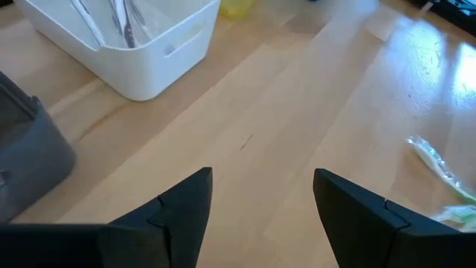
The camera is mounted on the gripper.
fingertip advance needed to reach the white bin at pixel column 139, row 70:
4.8 inches
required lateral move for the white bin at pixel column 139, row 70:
left
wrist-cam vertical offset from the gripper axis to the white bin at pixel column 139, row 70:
up: 1.5 inches
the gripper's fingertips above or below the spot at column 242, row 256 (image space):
above
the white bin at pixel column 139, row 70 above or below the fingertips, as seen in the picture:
above
